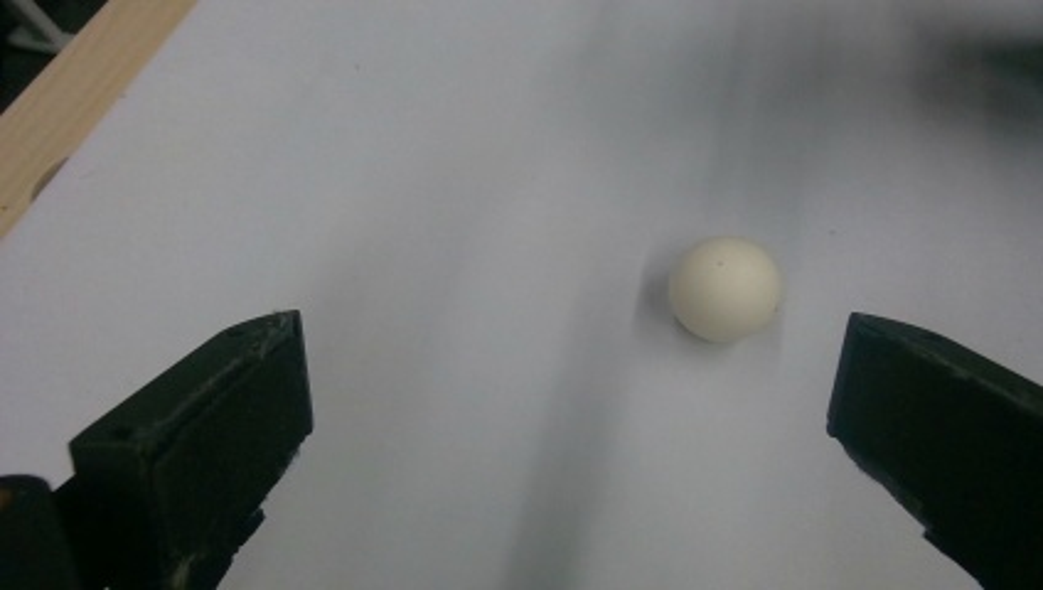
The ball seen at (726, 288): how wide?
A: 4 cm
B: 6 cm
C: 9 cm
A: 4 cm
How far does the camera sit from the ball seen at (726, 288)?
A: 9 cm
B: 18 cm
B: 18 cm
